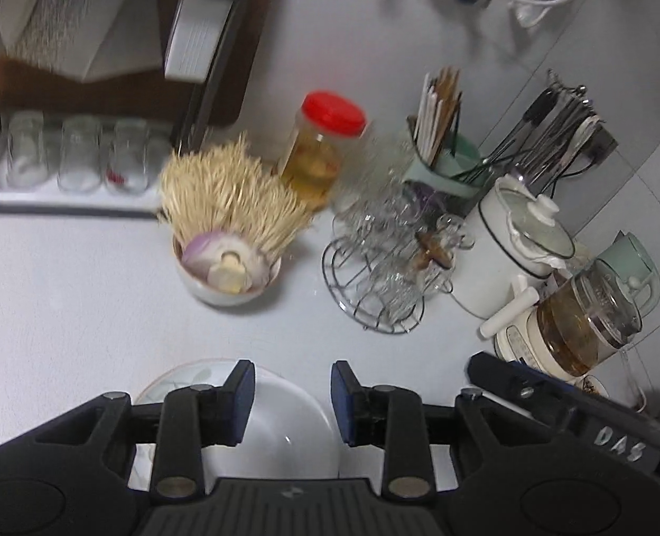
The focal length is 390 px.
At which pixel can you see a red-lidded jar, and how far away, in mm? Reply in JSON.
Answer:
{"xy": [322, 153], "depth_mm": 539}

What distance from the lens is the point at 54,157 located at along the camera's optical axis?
1.307 feet

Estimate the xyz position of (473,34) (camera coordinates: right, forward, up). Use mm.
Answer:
(236, 522, 371)

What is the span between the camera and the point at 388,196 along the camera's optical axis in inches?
20.47

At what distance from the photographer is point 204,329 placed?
0.406 meters

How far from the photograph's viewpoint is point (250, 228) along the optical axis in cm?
41.3

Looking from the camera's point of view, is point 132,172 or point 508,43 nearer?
point 132,172

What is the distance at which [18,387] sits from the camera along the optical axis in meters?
0.266

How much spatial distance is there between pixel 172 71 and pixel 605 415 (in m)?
0.419

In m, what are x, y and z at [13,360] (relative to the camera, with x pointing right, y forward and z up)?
(-0.295, 0.277, -0.087)

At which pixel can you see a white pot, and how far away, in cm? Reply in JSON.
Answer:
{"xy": [517, 243], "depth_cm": 54.0}

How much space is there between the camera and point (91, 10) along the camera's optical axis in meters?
0.246

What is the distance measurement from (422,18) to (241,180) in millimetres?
369

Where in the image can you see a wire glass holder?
(390, 269)

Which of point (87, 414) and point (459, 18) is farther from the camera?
point (459, 18)

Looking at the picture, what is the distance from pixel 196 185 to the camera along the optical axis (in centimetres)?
37.5

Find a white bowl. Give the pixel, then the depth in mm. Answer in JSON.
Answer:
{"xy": [279, 428], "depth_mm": 316}

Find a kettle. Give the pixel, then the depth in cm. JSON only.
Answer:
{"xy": [586, 317], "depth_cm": 53.3}

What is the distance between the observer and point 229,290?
1.231 ft

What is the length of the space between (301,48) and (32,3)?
0.361 metres

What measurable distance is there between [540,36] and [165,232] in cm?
68.8

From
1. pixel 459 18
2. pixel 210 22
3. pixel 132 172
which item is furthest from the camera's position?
pixel 459 18

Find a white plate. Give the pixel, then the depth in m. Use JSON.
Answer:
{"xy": [184, 375], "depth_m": 0.316}
